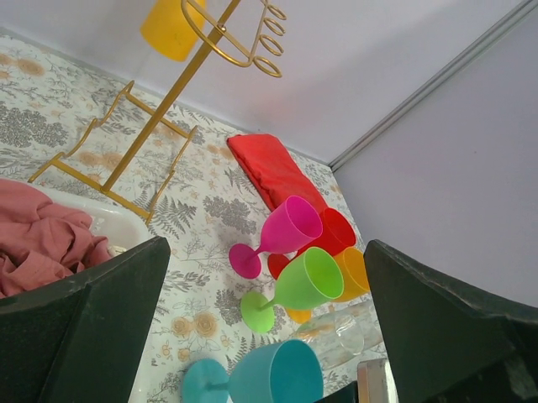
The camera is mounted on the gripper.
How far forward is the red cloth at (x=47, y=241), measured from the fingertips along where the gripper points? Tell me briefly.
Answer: 9.4 cm more.
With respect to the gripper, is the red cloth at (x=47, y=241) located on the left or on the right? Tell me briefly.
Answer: Pretty sure it's left.
